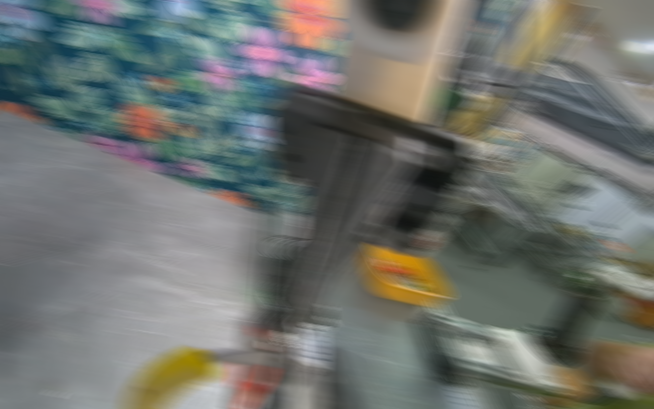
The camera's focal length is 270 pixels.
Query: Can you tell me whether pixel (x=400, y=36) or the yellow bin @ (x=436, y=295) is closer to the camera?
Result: pixel (x=400, y=36)
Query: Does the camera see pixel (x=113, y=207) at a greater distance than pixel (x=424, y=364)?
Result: nope
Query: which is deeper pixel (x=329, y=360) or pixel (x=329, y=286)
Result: pixel (x=329, y=286)
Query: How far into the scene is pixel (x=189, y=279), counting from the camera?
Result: 0.476 meters
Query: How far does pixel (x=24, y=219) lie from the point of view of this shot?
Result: 0.394 meters
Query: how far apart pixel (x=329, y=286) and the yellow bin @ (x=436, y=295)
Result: 0.748 meters
